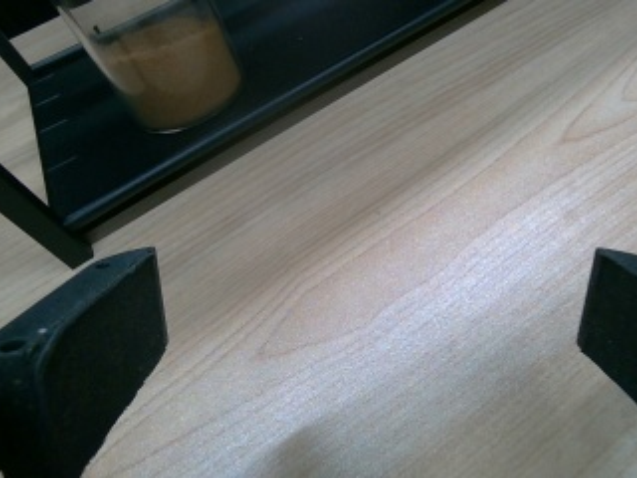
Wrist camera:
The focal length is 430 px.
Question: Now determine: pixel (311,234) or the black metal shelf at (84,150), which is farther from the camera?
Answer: black metal shelf at (84,150)

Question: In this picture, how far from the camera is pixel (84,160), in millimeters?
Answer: 177

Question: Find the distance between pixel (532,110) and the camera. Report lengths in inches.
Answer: 5.9

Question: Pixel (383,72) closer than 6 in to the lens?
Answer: no

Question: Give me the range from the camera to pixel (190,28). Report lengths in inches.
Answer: 6.1

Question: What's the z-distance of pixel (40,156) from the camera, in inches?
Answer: 7.5

